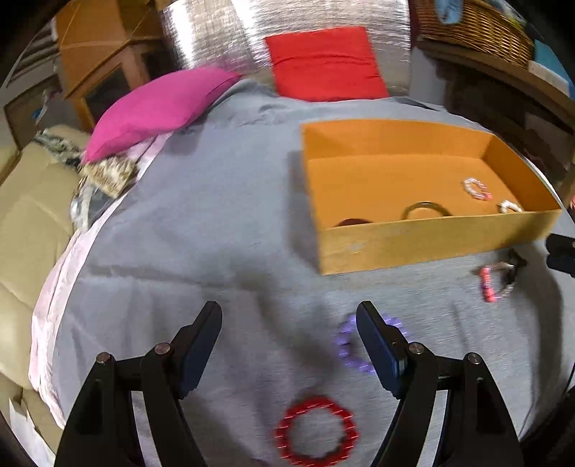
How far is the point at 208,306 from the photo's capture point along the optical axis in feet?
0.343

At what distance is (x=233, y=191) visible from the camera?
303mm

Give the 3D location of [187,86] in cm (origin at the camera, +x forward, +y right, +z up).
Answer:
(36.9, -22.8, 36.7)

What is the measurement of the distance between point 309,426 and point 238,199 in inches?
10.63

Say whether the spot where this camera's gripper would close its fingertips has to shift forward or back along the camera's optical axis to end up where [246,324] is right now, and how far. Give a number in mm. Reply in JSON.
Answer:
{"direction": "forward", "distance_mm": 49}

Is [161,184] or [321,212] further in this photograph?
[161,184]

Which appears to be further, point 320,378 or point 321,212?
point 321,212

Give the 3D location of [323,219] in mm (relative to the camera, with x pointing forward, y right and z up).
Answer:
(232, 39, 28)

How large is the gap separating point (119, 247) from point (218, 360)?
0.255 meters

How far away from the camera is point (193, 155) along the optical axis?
417 millimetres

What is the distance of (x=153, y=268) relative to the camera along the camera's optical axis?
0.774ft

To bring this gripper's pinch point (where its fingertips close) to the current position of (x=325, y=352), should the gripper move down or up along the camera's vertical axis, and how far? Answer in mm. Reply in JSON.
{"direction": "down", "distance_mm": 48}

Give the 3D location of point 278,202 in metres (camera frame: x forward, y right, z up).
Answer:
(0.272, -0.011, 0.055)

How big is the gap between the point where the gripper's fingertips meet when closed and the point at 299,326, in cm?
5.2

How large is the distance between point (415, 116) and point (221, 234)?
0.529 metres

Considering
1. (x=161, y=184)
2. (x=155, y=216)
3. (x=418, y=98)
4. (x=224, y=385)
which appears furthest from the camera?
(x=418, y=98)

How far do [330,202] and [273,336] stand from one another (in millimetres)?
159

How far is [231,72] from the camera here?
50.2 centimetres

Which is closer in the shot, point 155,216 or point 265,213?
point 265,213

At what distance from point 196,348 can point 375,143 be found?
330 mm

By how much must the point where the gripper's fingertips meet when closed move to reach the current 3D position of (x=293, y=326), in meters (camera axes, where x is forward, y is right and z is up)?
(0.042, 0.005, -0.031)

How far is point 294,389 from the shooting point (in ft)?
0.462

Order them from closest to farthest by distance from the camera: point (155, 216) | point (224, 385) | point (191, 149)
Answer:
point (224, 385) → point (155, 216) → point (191, 149)

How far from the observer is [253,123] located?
1.464 ft

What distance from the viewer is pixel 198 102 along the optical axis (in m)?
0.364

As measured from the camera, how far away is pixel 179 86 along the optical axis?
363mm

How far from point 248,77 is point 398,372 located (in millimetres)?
1048
